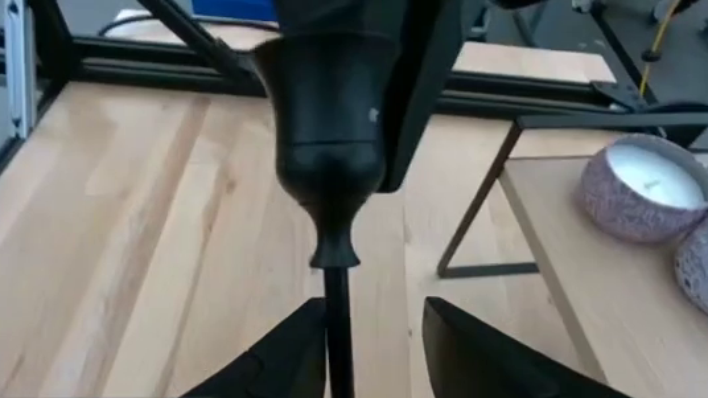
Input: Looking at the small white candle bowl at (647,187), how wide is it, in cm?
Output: 6.6 cm.
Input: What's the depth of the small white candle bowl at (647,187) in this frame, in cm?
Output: 22.8 cm.
